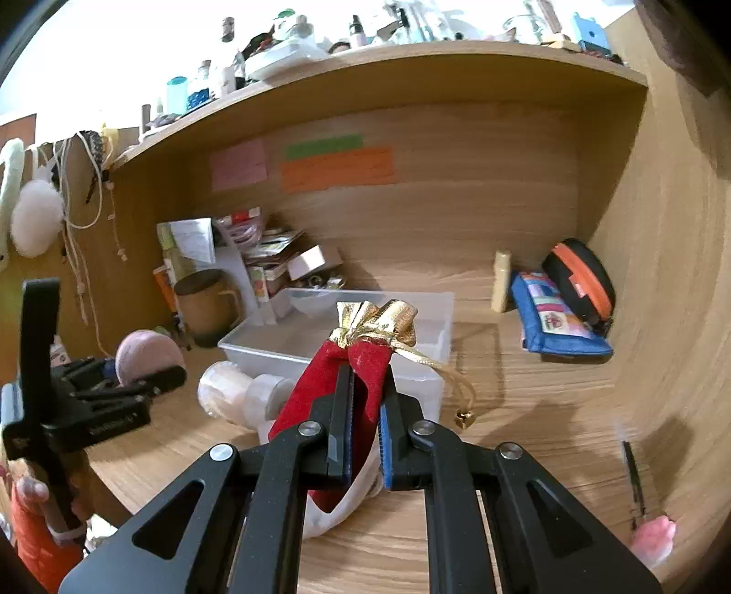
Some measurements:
How much distance separates the camera from the red velvet pouch? Answer in millimetres. A rough figure will do. Just the number.
107
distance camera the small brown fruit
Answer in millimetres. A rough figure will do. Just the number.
Not in this picture
